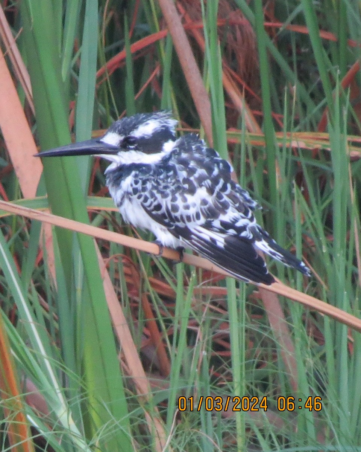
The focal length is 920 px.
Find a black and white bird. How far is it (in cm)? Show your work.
Pixel: (183, 194)
Edge pixels: (104, 136), (309, 274)
Span in pixels = √((309 − 104)² + (274 − 136)²) = 247 px
True span ≈ 18.7 cm
Depth = focal length × true span / span in pixels = 920 × 18.7 / 247 = 69.7 cm
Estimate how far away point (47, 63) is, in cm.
57.2
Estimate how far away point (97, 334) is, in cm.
58.3
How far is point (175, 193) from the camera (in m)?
0.690
